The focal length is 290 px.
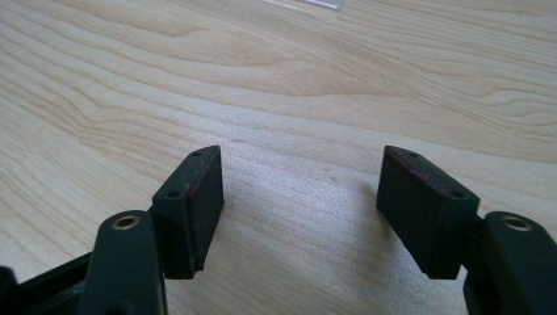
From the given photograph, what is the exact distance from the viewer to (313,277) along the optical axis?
0.317 feet

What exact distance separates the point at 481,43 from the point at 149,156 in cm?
17.5

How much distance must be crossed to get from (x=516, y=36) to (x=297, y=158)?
5.61 inches

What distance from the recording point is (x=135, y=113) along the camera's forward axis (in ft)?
0.420

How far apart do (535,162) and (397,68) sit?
0.070 metres

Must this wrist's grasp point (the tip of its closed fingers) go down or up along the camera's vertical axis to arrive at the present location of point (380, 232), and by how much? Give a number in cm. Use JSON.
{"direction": "down", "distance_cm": 2.1}

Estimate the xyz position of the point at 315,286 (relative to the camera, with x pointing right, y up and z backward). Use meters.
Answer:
(0.013, -0.043, -0.095)

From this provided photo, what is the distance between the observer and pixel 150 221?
62 mm

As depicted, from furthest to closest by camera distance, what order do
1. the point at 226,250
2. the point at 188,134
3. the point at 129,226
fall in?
the point at 188,134, the point at 226,250, the point at 129,226

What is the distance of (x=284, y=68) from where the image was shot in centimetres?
14.1

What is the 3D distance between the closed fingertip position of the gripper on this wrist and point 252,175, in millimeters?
19

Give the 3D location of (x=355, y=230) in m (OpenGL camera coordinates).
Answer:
(0.028, -0.027, -0.104)

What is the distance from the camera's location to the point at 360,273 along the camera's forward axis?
9.7 centimetres

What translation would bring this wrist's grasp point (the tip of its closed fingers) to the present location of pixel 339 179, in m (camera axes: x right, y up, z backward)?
(0.016, -0.002, -0.001)

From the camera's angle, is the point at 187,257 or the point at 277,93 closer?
the point at 187,257

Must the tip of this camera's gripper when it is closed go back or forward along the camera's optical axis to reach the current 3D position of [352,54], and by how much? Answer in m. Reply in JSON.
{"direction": "forward", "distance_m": 0.034}

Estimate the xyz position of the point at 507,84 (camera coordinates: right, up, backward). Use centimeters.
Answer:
(11.2, 3.5, -13.8)

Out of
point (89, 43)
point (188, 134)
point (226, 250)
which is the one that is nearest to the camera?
point (226, 250)

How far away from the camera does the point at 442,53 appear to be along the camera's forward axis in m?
0.147

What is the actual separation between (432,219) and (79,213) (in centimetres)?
11.9

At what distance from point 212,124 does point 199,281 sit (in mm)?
64

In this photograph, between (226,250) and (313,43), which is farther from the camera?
(313,43)

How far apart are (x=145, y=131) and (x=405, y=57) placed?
0.131 meters

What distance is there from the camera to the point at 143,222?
0.202 ft

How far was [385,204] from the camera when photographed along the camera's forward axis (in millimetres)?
99

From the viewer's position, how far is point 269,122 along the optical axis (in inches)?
4.96

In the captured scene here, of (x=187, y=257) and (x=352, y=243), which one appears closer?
(x=187, y=257)
